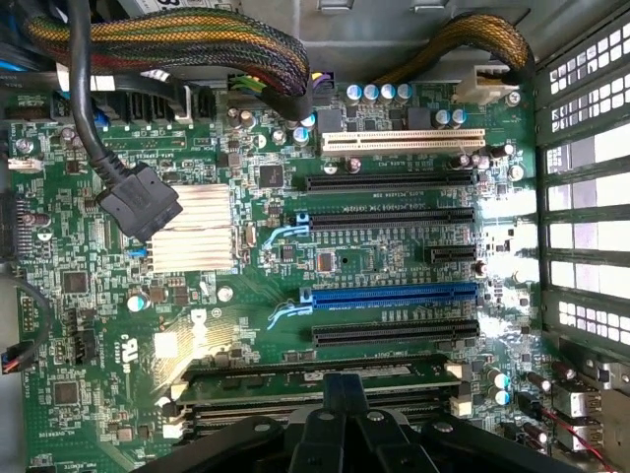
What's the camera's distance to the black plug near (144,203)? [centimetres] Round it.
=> ~14 cm
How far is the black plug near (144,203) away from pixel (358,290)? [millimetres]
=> ~115 mm
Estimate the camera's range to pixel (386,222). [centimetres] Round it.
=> ~21 cm
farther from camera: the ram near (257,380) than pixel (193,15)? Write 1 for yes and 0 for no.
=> 1
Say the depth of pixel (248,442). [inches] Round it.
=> ~4 in
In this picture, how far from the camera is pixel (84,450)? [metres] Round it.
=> ~0.21 m
